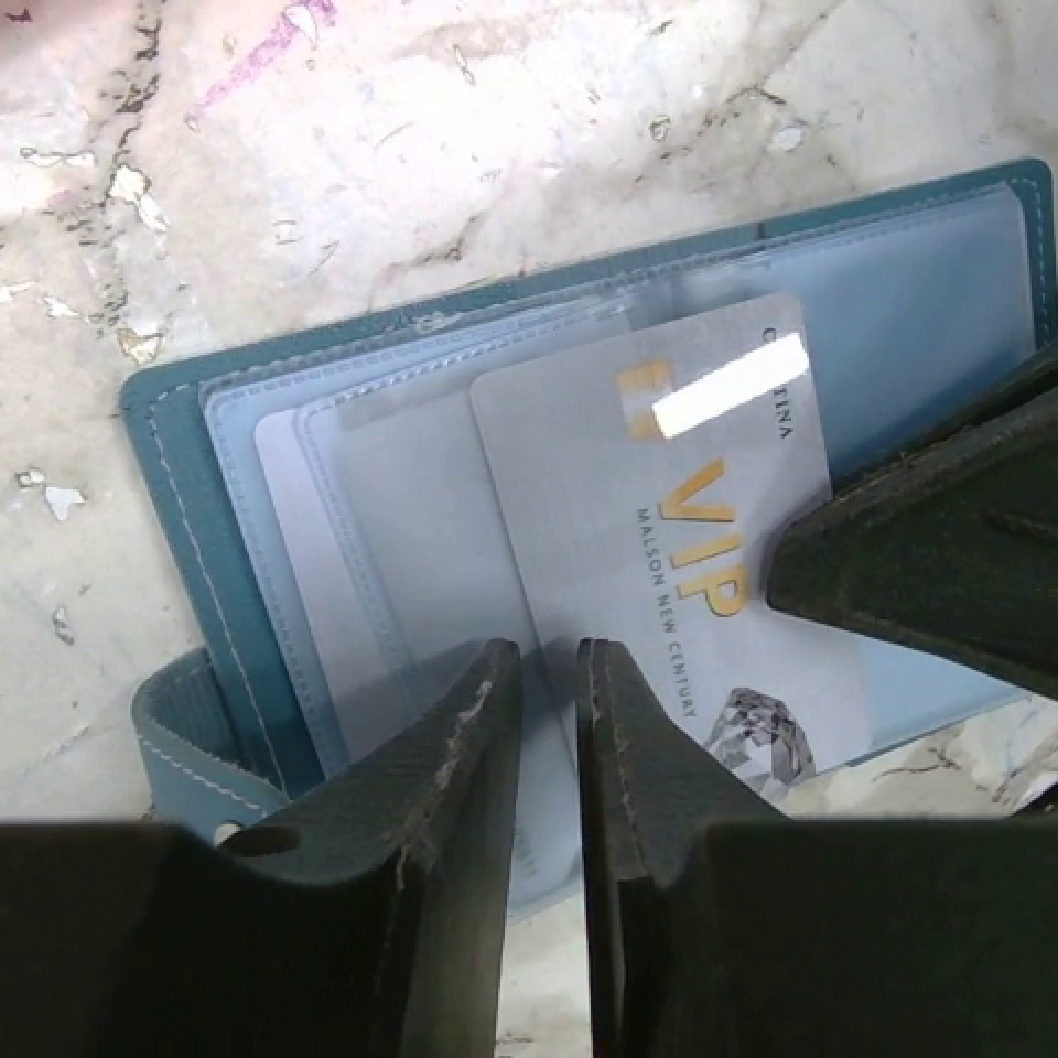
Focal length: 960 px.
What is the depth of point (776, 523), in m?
0.158
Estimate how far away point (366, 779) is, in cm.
8.9
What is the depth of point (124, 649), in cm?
14.0
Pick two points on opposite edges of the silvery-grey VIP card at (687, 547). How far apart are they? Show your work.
True size ≈ 7.6 cm
Edges: (630, 335), (744, 759)
Size in the image = √((744 - 630)² + (759 - 335)²) = 439 px
